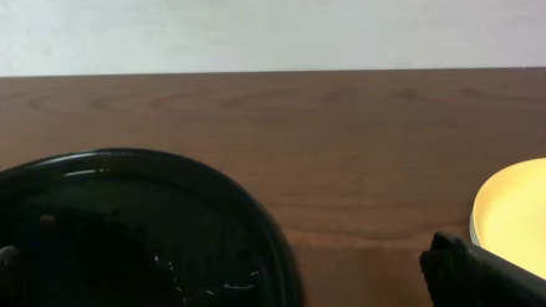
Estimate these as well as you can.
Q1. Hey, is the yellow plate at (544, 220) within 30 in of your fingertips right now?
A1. yes

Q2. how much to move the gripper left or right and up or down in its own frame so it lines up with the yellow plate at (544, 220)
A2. 10.0 in to the right, 4.9 in down

